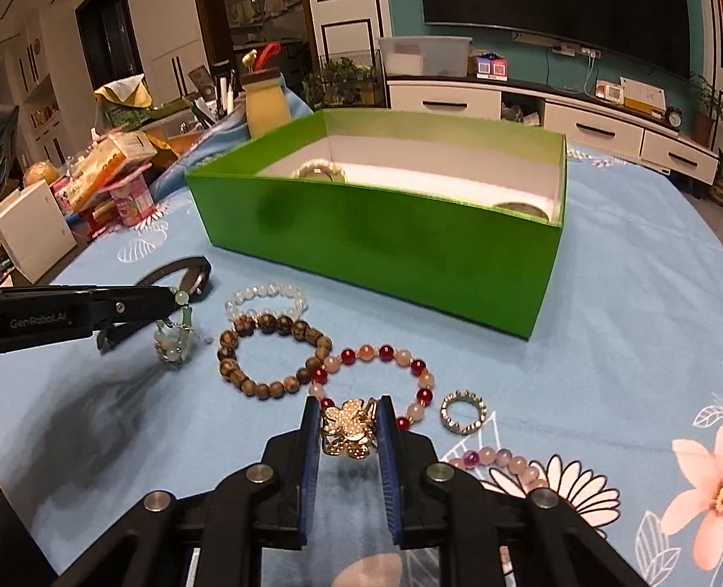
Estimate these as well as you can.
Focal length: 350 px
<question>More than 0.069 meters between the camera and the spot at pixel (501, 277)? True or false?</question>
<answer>true</answer>
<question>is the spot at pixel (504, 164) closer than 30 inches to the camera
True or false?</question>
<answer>true</answer>
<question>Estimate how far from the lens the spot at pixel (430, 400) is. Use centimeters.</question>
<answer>15.7</answer>
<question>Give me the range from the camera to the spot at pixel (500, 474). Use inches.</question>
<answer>5.0</answer>
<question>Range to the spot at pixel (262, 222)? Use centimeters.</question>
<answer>23.7</answer>
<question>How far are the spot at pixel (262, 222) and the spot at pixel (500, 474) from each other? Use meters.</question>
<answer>0.214</answer>
